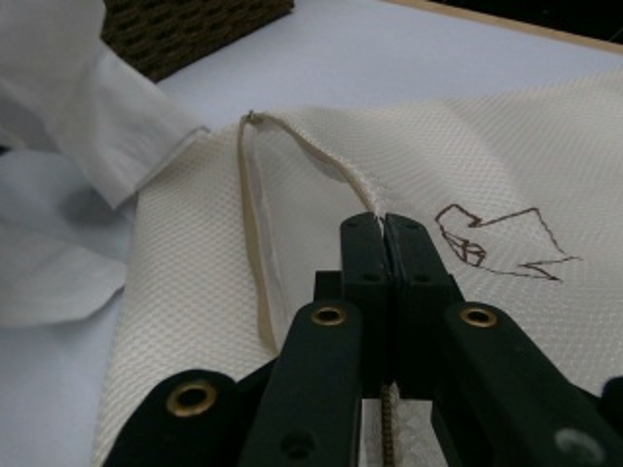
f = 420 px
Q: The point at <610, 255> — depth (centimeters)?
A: 19
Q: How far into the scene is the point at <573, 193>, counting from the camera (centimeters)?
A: 22
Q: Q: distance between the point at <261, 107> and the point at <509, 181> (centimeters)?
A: 18
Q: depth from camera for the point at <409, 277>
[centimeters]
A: 8
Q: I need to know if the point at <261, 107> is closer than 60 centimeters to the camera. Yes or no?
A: Yes
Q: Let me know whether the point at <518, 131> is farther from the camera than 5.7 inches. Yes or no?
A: Yes
